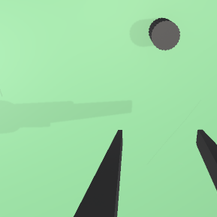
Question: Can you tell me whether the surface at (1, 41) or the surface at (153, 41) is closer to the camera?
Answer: surface at (153, 41)

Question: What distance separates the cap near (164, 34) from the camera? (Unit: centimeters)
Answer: 15.3

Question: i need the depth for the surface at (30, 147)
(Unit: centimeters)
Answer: 22.4

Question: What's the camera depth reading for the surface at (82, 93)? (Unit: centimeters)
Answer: 19.7

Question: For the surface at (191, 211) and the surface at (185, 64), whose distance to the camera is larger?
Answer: surface at (191, 211)

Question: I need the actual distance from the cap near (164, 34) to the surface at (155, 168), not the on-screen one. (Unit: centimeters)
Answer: 13.2

